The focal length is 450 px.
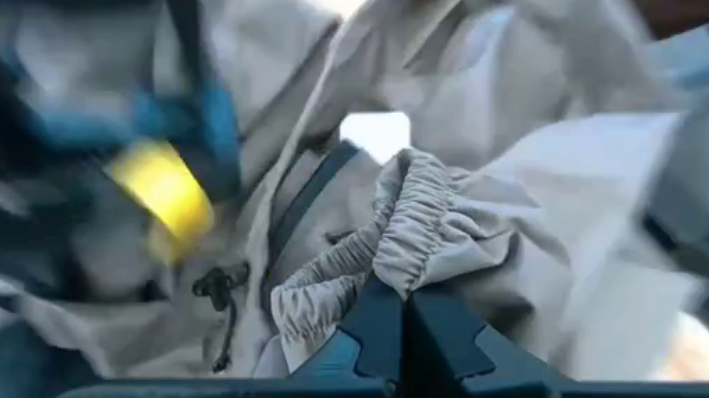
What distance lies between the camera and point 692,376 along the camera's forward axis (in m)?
0.27

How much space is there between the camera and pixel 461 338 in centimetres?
6.9

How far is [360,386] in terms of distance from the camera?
0.04 meters

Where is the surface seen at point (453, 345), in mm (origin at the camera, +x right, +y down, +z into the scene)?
(15, 22, 68)

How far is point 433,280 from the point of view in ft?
0.31

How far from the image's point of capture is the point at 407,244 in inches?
3.92

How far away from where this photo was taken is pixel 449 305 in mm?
82

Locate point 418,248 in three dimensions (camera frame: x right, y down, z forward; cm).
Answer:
(1.4, 1.1, 9.8)

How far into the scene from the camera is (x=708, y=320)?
27.8 cm

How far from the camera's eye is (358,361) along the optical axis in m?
0.06

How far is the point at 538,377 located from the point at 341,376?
0.084ft

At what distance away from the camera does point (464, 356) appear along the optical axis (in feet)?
0.21

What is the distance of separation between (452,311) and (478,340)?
11mm

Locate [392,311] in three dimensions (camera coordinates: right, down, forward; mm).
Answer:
(7, 20, 79)

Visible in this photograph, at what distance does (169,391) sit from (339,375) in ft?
0.09
